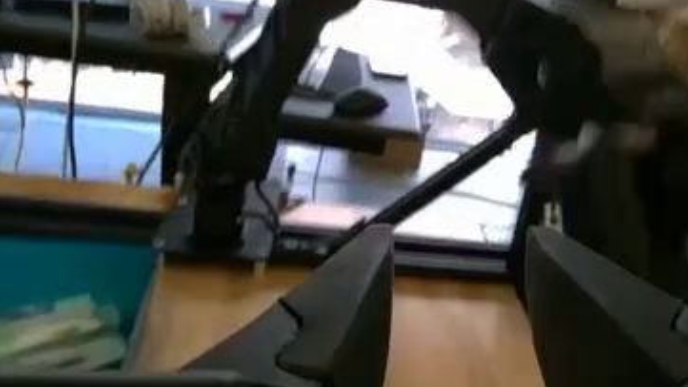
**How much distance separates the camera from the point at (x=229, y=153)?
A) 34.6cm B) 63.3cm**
B

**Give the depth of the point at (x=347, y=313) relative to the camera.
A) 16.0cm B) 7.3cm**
B

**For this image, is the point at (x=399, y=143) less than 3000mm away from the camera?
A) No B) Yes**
B

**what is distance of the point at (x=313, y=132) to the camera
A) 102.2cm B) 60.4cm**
A

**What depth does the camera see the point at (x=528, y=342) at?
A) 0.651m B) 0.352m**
A

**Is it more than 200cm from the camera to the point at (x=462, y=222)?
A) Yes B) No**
B

